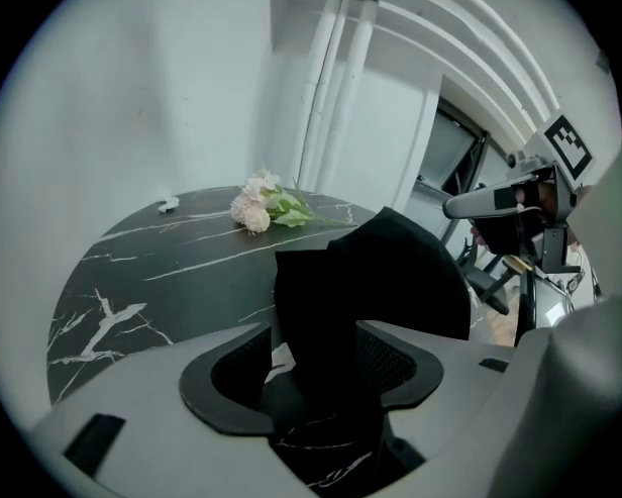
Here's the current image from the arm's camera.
Q1. What's the distance to the surface at (190,179) from the camera position?
A: 63 cm B: 43 cm
A1. B

Q2. how far away is the surface at (285,198) from the surface at (215,298)
A: 11 cm B: 21 cm C: 42 cm
A2. B

Q3. How far from the camera would you say the surface at (192,174) is?
A: 43 cm B: 75 cm
A3. A

Q4. For this image, determine the depth of the surface at (215,298).
A: 6 cm B: 14 cm
A4. B

Q5. What's the camera depth reading for the surface at (285,198)?
A: 73 cm B: 18 cm C: 28 cm D: 45 cm
A5. C

Q6. What's the z-distance of the surface at (388,148) from the camera?
A: 177 cm B: 82 cm
A6. B

